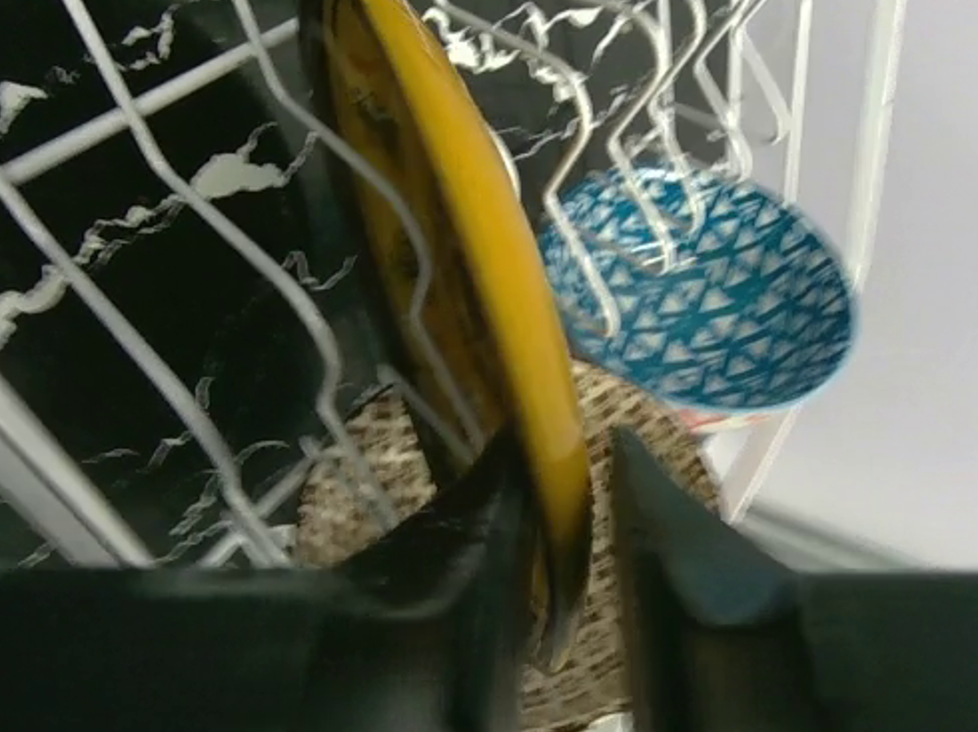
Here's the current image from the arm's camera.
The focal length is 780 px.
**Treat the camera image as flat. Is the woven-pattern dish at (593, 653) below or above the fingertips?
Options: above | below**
below

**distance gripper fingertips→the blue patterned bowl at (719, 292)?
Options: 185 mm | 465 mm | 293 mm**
185 mm

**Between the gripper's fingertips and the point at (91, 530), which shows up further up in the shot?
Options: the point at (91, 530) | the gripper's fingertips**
the gripper's fingertips

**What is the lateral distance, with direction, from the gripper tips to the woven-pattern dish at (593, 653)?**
6 mm right

